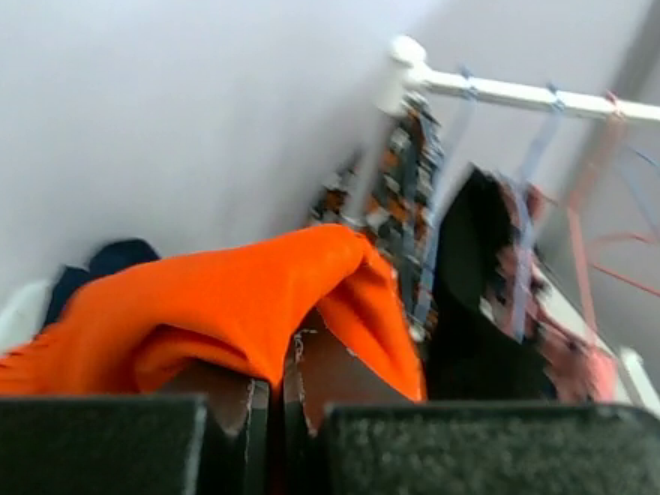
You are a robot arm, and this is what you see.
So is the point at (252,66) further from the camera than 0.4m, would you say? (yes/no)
yes
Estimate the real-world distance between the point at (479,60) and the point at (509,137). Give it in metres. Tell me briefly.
Close to 0.178m.
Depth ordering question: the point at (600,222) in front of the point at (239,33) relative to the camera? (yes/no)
no
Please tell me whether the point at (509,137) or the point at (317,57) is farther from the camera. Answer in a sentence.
The point at (509,137) is the farther one.
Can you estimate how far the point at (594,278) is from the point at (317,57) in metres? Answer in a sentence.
It's about 0.716m.
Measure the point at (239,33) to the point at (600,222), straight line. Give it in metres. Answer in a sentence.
The distance is about 0.781m.
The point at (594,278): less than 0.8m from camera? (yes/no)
no
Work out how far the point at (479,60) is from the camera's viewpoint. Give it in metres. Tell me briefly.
0.840m from the camera.
